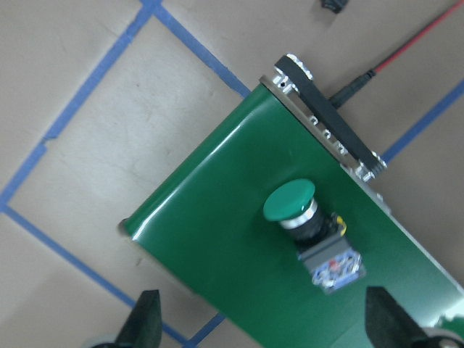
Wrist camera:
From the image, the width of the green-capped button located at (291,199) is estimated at 2.4 cm.
